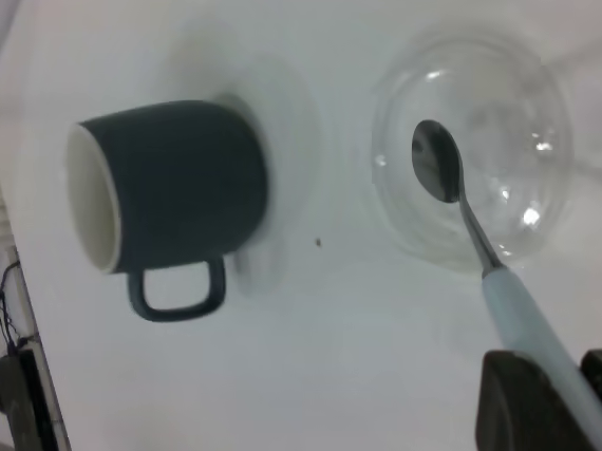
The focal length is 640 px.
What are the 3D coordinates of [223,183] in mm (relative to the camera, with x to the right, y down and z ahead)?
(-40, -22, 334)

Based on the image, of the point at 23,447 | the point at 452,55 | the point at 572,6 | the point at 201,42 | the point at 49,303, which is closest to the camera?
the point at 572,6

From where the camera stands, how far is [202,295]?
1.491 ft

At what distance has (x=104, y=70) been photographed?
514 millimetres

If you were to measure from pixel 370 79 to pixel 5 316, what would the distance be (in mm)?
1372

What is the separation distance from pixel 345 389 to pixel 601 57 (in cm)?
20.6

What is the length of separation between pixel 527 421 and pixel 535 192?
143 millimetres

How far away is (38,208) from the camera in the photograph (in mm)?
754

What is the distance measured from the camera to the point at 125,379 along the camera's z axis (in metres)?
0.624

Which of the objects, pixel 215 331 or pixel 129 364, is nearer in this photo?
pixel 215 331

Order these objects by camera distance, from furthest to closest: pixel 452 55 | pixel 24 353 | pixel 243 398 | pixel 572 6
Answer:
pixel 24 353
pixel 243 398
pixel 452 55
pixel 572 6

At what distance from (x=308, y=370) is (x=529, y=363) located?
9.95 inches

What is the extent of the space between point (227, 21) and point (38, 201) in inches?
18.75

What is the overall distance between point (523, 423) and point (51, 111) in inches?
24.94

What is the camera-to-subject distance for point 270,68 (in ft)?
1.099

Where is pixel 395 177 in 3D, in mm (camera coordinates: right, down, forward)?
(41, -21, 277)

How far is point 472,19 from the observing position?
0.233 meters

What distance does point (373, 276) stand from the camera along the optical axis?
30.1cm

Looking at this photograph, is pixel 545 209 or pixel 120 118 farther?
pixel 120 118

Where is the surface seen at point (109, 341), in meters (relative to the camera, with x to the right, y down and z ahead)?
(-0.190, 0.116, 0.641)

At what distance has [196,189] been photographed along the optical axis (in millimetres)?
325

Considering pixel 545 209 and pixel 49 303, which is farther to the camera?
pixel 49 303

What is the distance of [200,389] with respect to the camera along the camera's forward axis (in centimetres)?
48.4
